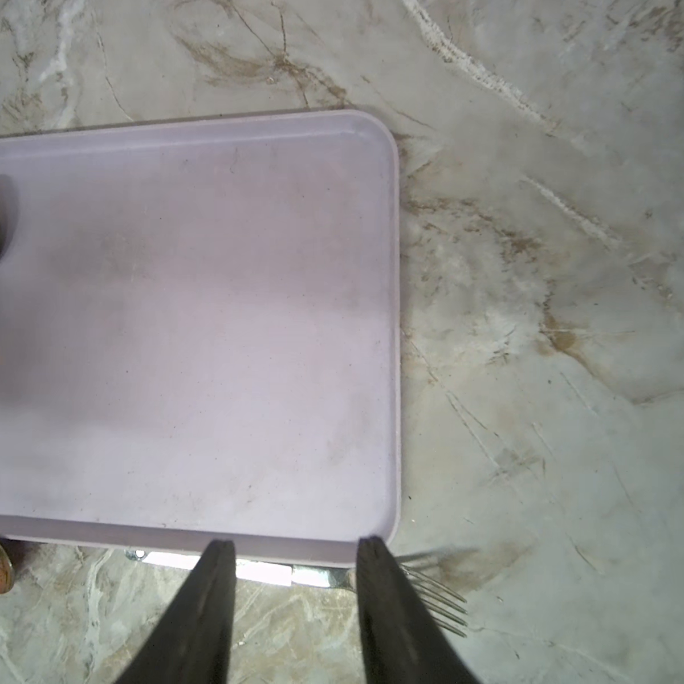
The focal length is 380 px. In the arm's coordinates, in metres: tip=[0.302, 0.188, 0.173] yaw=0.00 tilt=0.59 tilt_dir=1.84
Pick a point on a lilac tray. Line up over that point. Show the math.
Lilac tray: at (189, 404)
Going straight down, the gripper lands at: (341, 452)
Offset right in the image: about -0.103 m
Offset up in the image: about 0.026 m
Image right, in the arm's axes = (cos(yaw), sin(yaw)) = (cos(0.00), sin(0.00)) = (1.000, 0.000)
Image up, in the arm's axes = (-sin(yaw), cos(yaw)) = (0.000, 1.000)
Move = offset right * image right + offset up * image up = -0.103 * (1.000, 0.000) + 0.026 * (0.000, 1.000) = (-0.103, 0.026) m
Target = tip + move = (0.302, 0.188) + (-0.103, 0.026) = (0.199, 0.214) m
Distance to move = sqrt((-0.103)^2 + 0.026^2) = 0.106 m
Lined up before moving (within 0.02 m)? 0.106 >= 0.02, so no
